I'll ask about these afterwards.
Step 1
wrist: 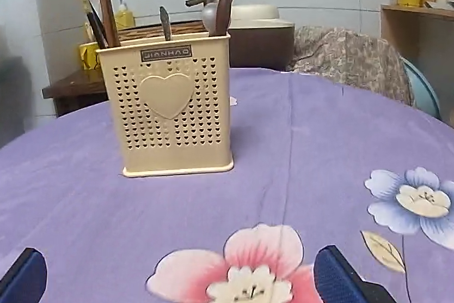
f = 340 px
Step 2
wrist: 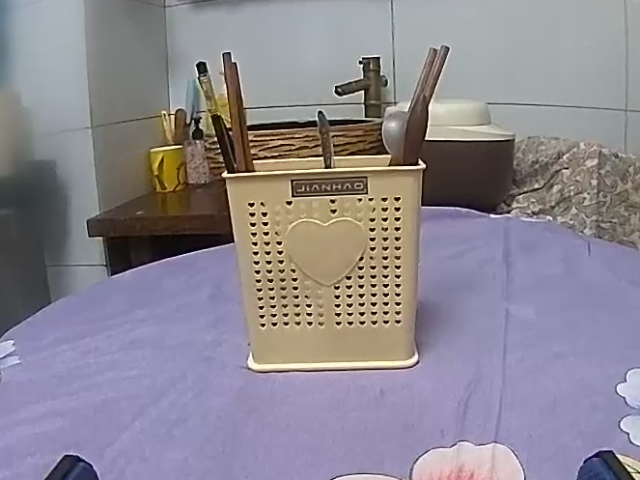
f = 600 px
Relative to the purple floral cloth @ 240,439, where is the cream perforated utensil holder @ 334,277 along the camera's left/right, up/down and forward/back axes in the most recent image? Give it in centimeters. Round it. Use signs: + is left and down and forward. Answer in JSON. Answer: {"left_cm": -6, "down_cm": -10, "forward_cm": 6}
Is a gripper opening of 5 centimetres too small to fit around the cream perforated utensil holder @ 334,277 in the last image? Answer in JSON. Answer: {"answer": true}
